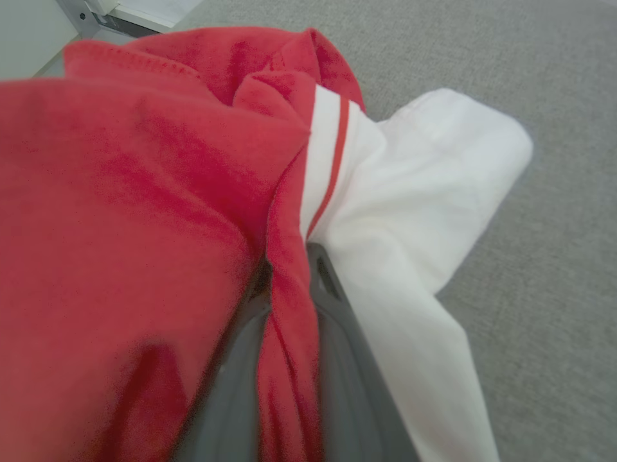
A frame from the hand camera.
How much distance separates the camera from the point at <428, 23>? 6.0 in
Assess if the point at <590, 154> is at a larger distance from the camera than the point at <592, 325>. yes
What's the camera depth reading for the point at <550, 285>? 3.9 in
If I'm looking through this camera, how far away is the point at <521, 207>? 4.3 in
